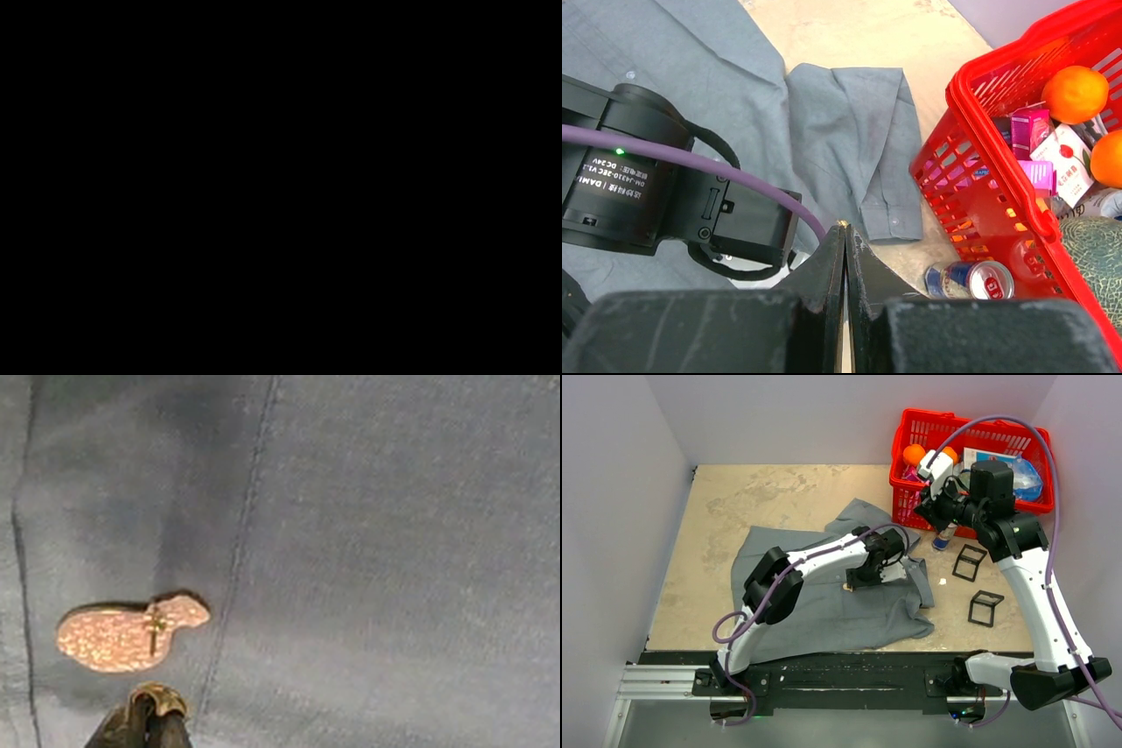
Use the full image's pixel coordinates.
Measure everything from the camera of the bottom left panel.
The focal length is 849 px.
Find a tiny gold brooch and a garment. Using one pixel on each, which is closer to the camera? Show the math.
Tiny gold brooch: at (135, 631), depth ≈ 16.5 cm
Garment: at (528, 491), depth ≈ 12.6 cm
Comparison: 12.6 < 16.5
Closer to the camera: garment
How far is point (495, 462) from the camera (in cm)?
12.3
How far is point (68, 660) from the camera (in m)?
0.174
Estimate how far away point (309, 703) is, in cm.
17.8
